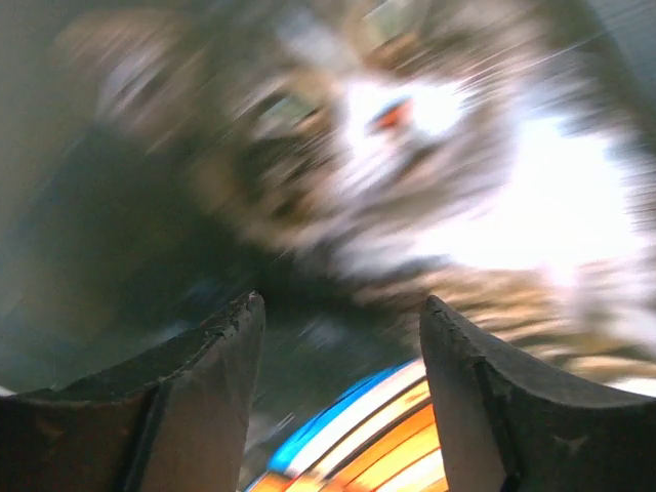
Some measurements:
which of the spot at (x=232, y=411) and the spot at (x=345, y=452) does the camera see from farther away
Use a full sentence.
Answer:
In this photo, of the spot at (x=232, y=411) and the spot at (x=345, y=452), the more distant one is the spot at (x=345, y=452).
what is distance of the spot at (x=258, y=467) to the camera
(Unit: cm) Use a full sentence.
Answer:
From the viewpoint of this photo, the spot at (x=258, y=467) is 19.1 cm away.
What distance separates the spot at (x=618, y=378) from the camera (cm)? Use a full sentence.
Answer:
The camera's distance to the spot at (x=618, y=378) comes out to 19.3 cm.
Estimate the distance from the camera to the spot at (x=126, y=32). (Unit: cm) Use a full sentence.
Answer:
By my estimate, the spot at (x=126, y=32) is 11.7 cm from the camera.
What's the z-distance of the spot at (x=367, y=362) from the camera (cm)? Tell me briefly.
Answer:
The scene depth at the spot at (x=367, y=362) is 17.3 cm.
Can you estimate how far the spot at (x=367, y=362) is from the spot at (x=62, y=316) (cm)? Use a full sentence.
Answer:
Going straight from the spot at (x=62, y=316) to the spot at (x=367, y=362) covers 10.9 cm.
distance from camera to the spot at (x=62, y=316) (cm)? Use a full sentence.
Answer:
The spot at (x=62, y=316) lies at roughly 14.9 cm from the camera.
